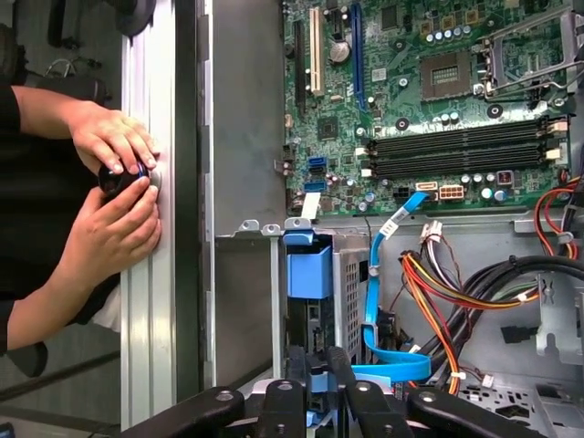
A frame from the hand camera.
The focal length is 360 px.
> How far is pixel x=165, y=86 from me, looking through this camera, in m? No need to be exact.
Looking through the camera, pixel x=165, y=86 is about 0.48 m away.
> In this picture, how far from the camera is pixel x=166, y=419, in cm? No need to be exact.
The camera is separated from pixel x=166, y=419 by 9 cm.
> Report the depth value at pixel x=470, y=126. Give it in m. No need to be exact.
Pixel x=470, y=126 lies at roughly 0.30 m from the camera.
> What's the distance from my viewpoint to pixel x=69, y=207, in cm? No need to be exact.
The distance between the lens and pixel x=69, y=207 is 66 cm.
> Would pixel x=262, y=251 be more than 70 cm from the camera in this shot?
No.
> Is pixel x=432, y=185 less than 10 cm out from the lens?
No.
